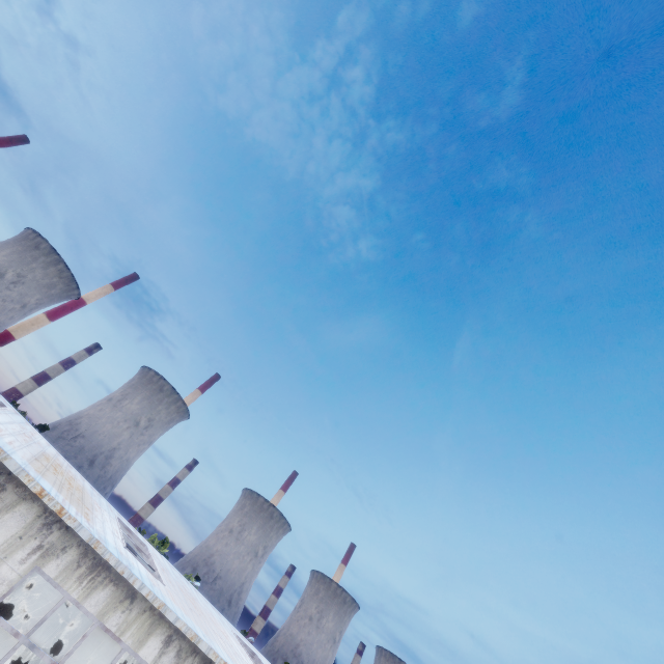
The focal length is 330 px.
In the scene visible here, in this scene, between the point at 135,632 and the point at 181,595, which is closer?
the point at 135,632

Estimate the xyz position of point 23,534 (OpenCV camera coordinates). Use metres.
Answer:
(-7.71, 5.06, 8.29)

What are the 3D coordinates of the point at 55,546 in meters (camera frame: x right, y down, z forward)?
(-7.16, 5.55, 8.59)

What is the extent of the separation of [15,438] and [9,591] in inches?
166

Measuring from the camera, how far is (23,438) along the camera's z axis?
1119 cm

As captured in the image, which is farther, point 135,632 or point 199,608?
point 199,608

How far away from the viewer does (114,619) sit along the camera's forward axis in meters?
8.95

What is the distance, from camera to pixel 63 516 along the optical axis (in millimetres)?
8547

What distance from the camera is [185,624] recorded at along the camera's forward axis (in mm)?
9586

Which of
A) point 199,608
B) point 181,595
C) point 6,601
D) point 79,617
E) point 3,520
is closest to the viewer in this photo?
point 3,520

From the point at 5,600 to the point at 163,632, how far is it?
16.8 metres

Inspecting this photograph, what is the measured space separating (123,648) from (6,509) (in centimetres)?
487

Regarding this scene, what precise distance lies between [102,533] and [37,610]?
1671 cm

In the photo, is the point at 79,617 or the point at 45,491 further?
the point at 79,617

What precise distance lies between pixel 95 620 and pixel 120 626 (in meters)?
0.66

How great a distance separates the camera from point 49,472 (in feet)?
34.0

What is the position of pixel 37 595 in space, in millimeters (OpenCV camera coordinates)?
(-16847, 15064, 19016)

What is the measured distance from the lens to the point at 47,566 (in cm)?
841

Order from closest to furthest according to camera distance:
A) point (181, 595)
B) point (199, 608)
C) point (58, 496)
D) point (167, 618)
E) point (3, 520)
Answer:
point (3, 520), point (58, 496), point (167, 618), point (181, 595), point (199, 608)

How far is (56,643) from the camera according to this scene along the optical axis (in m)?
19.0

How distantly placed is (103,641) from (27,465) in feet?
65.3

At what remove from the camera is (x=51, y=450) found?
13.9 m

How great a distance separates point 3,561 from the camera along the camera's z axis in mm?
7969
